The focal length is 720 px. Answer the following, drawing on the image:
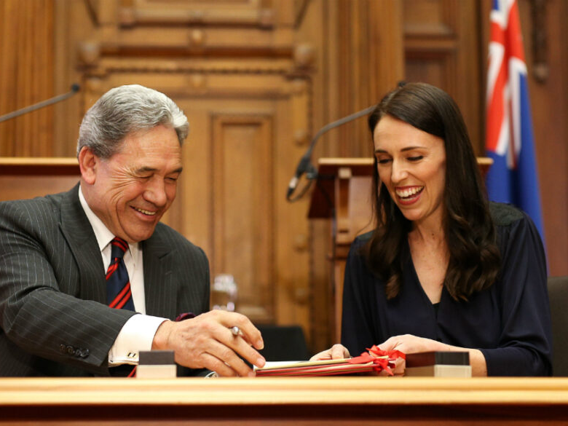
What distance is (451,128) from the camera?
80.8 inches

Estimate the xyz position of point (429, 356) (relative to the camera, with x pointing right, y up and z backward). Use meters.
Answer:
(0.23, -0.23, -1.15)

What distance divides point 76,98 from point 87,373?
10.2ft

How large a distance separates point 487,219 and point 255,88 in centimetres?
283

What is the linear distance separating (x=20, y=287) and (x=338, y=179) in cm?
174

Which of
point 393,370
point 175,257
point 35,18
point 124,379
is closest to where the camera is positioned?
point 124,379

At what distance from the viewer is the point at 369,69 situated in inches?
175

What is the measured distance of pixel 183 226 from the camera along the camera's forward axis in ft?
14.9

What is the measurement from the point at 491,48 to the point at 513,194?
85cm

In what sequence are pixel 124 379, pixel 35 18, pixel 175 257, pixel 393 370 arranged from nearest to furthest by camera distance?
pixel 124 379 → pixel 393 370 → pixel 175 257 → pixel 35 18

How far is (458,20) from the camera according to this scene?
476 cm

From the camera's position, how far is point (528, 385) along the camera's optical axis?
3.02 ft

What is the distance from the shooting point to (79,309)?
1.53m

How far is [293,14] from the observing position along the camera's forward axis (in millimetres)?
4632

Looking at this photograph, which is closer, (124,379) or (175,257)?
(124,379)

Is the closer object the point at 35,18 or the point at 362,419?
the point at 362,419

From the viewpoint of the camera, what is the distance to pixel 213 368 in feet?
4.68

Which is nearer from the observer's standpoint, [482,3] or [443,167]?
[443,167]

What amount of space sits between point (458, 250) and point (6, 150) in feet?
10.0

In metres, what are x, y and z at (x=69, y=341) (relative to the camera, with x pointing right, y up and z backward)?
(-0.45, -0.27, -1.51)

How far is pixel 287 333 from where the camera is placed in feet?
11.5

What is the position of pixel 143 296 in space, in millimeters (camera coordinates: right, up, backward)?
(-382, -228, -1951)

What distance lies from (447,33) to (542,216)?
1.34m
